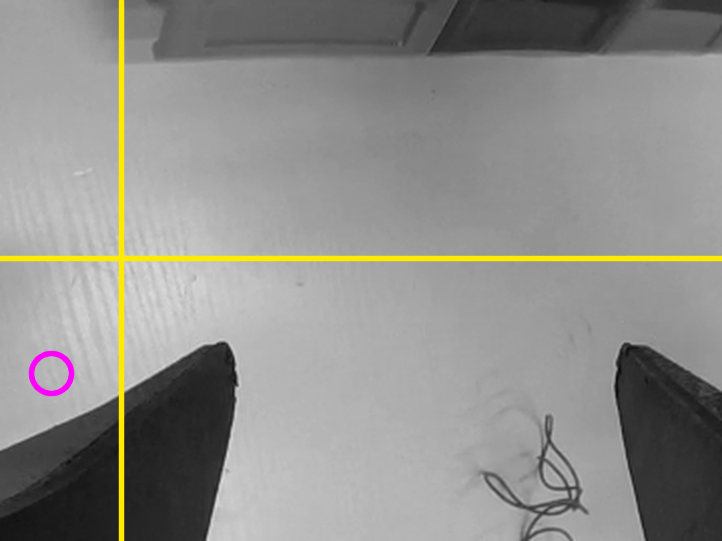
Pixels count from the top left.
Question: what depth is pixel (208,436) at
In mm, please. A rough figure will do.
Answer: approximately 134 mm

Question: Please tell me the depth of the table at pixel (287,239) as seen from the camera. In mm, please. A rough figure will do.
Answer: approximately 337 mm

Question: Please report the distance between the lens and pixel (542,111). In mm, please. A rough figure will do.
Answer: approximately 427 mm

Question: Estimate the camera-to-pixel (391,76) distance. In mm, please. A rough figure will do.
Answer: approximately 366 mm

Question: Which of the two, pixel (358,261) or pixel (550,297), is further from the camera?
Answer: pixel (550,297)

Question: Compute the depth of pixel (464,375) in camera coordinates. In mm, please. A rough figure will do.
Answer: approximately 399 mm

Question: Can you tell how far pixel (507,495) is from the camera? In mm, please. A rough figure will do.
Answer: approximately 420 mm

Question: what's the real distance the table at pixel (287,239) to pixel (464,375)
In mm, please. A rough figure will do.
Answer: approximately 124 mm

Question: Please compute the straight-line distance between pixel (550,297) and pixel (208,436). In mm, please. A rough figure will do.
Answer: approximately 328 mm

